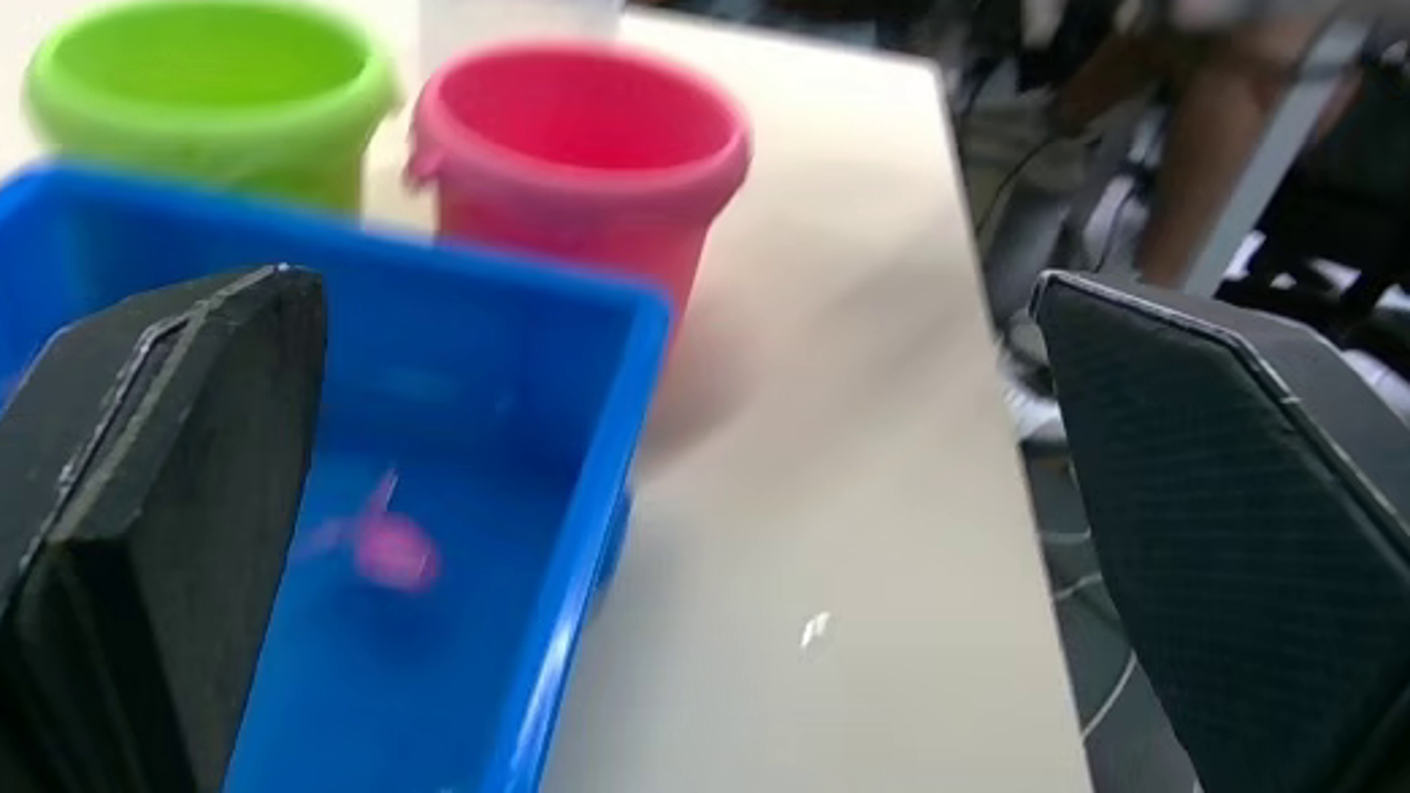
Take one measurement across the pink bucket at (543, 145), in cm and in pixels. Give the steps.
Physical size ≈ 10.2 cm
Endpoints: (418, 103), (723, 205)
Size in pixels = √((723 − 418)² + (205 − 103)²) = 322 px
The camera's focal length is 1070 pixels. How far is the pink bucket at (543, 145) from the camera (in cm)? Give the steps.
Depth = focal length × physical size / size in pixels = 1070 × 10.2 / 322 = 33.9 cm
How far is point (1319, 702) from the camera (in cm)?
6.3
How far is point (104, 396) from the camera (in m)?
0.065
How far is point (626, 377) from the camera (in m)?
0.256
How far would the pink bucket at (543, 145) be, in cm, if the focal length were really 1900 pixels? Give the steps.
Depth = focal length × physical size / size in pixels = 1900 × 10.2 / 322 = 60.2 cm
